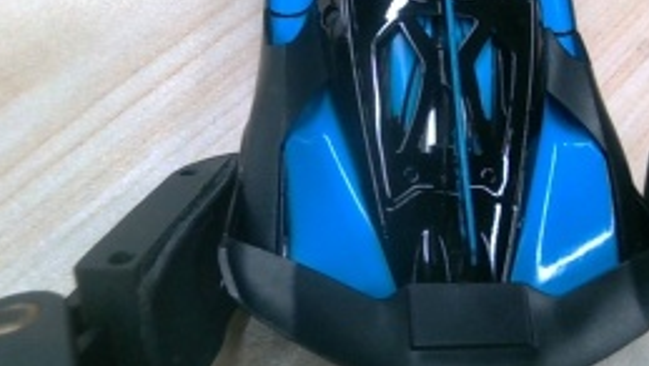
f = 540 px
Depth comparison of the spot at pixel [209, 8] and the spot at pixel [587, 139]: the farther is the spot at pixel [209, 8].
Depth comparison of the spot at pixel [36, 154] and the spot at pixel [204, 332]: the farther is the spot at pixel [36, 154].
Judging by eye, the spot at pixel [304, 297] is 2.7 inches from the camera.
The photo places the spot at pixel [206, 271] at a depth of 3.0 inches.
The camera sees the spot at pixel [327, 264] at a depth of 3.0 inches.
